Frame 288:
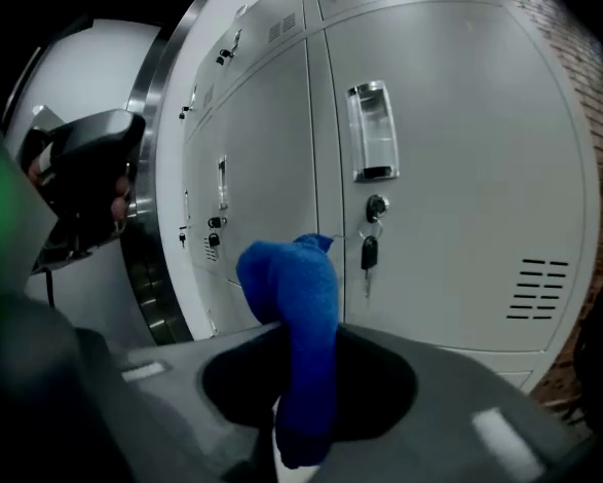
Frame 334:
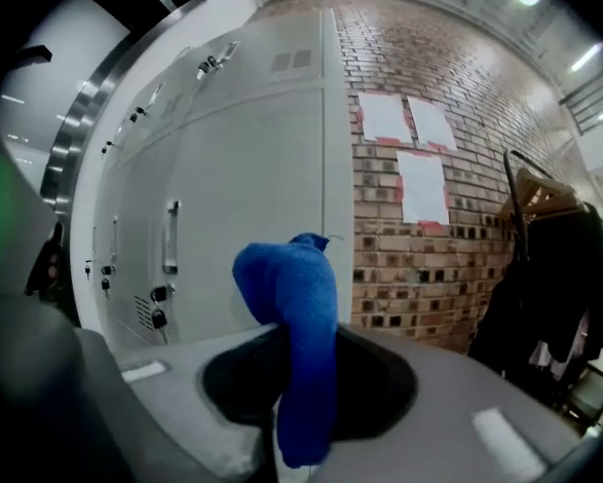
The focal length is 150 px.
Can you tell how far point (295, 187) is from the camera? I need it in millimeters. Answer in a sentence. That's 163 millimetres.
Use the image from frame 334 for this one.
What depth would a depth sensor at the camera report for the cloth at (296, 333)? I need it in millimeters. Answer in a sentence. It's about 69 millimetres away.
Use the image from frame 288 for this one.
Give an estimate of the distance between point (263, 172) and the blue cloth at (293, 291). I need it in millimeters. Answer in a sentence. They're about 200 millimetres apart.
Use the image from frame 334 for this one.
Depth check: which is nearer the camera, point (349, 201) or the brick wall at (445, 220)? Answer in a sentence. Point (349, 201) sits closer.
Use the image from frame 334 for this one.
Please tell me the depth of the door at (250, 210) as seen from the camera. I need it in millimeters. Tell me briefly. 174 millimetres or so.
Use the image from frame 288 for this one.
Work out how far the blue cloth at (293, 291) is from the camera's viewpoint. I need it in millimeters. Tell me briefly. 74 millimetres, roughly.
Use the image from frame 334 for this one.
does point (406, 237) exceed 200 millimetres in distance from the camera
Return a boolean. true
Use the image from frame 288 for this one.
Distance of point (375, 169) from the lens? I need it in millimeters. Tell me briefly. Looks like 128 millimetres.
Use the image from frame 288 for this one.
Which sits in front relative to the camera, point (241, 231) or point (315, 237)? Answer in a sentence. It looks like point (315, 237) is nearer.
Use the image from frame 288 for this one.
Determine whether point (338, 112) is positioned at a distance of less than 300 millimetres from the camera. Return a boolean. true
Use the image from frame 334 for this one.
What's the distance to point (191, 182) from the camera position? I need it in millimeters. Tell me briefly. 196 millimetres, roughly.
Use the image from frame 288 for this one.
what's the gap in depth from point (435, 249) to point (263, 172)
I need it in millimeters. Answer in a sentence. Point (263, 172) is 110 millimetres farther back.
